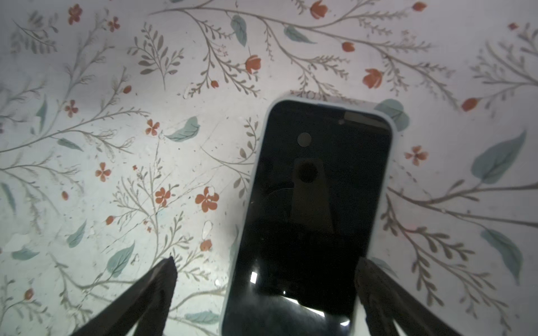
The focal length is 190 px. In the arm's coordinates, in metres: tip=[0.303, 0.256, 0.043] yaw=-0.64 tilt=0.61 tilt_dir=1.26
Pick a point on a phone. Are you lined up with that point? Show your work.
Phone: at (320, 189)
Where the gripper would land if it went straight down: (273, 255)
Gap right in the picture ≈ 0.028 m
Gap up in the picture ≈ 0.037 m
Picture right, in the arm's axes = (cos(yaw), sin(yaw)) = (cos(-0.64), sin(-0.64)) = (0.802, -0.597)
Picture up, in the arm's axes = (-sin(yaw), cos(yaw)) = (0.597, 0.802)
Move = gap right * picture right + gap up * picture up = 0.028 * (0.802, -0.597) + 0.037 * (0.597, 0.802) = (0.045, 0.013) m
New position = tip + move = (0.303, 0.256) + (0.045, 0.013) = (0.348, 0.269) m
Length of the move = sqrt(0.045^2 + 0.013^2) = 0.047 m
Lined up (within 0.02 m)? 0.047 >= 0.02, so no
